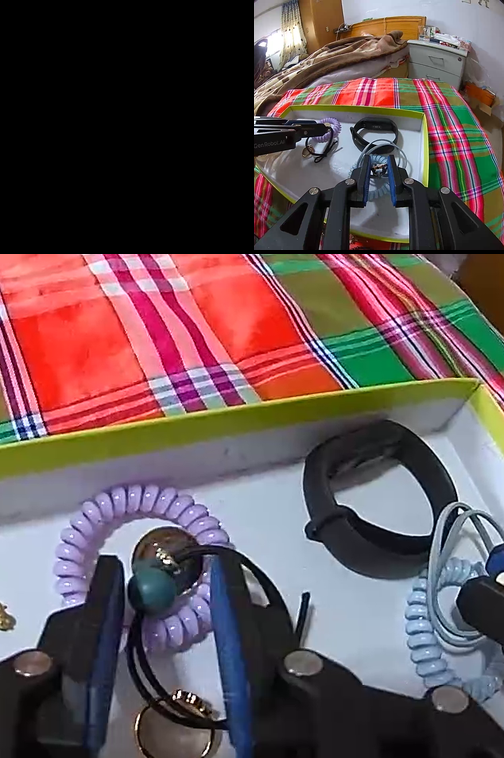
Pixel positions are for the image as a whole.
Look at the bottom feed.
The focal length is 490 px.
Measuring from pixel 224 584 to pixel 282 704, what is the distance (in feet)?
0.123

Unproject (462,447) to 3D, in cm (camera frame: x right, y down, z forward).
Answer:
(9.8, -2.4, 21.0)

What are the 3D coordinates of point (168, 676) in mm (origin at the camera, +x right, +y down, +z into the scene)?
(-21, 48, 129)

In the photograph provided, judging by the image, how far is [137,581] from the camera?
0.126 meters

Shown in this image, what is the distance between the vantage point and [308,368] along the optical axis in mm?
211

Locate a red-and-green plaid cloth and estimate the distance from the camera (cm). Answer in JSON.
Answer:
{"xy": [93, 325], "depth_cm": 17.3}

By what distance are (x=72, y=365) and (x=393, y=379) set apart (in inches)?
5.96

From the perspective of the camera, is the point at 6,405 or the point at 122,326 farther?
the point at 122,326

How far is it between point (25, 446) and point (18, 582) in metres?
0.040

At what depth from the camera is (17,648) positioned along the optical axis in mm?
118

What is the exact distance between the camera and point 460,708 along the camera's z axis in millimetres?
73

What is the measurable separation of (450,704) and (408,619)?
0.092m

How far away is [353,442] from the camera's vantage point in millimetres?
169

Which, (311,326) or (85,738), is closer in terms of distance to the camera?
(85,738)

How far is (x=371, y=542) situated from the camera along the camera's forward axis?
0.153 m

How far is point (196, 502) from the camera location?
15.7 cm

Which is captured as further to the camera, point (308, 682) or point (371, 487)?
point (371, 487)

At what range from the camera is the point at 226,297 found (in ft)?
0.679
